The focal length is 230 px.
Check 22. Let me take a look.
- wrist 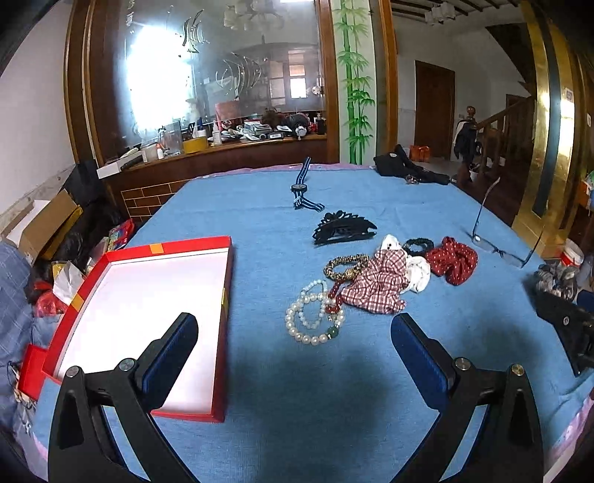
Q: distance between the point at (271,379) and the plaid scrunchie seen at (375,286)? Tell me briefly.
Close to 15.2 centimetres.

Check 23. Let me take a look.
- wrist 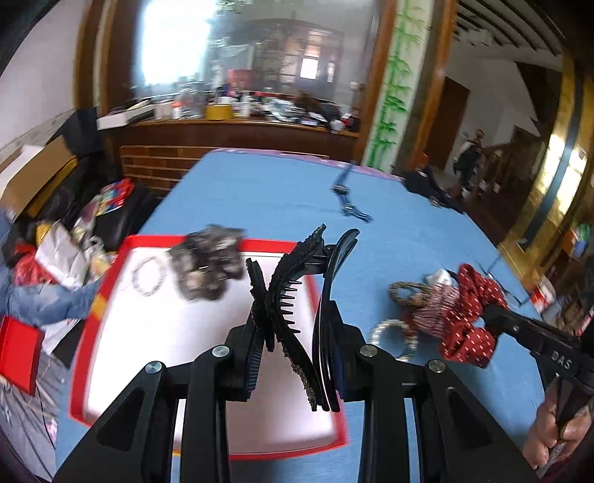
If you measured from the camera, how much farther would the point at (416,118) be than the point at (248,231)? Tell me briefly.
Just about 39.0 centimetres.

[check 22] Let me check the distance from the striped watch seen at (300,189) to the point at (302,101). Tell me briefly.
Roughly 59.1 centimetres.

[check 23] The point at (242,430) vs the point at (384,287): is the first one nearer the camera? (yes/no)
Yes

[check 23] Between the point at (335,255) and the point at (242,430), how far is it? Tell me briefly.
Somewhere around 17.9 centimetres.

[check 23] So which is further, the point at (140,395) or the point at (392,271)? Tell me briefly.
Probably the point at (392,271).

